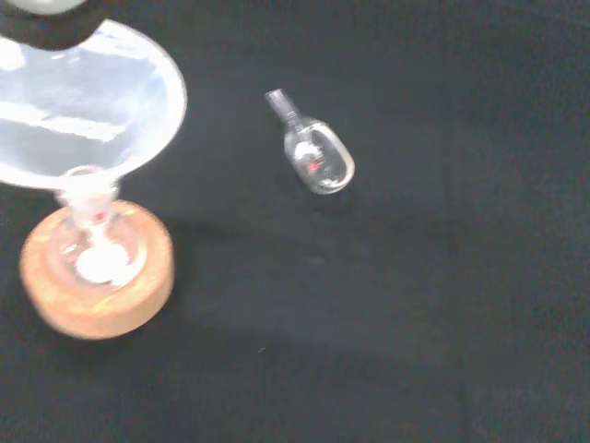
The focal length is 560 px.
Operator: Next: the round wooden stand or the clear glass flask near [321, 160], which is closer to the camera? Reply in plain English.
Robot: The round wooden stand is nearer the lens.
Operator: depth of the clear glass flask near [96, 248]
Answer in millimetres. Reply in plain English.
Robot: Maybe 308 mm.
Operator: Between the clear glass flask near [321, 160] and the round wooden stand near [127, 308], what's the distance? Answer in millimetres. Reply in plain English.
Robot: Approximately 183 mm.
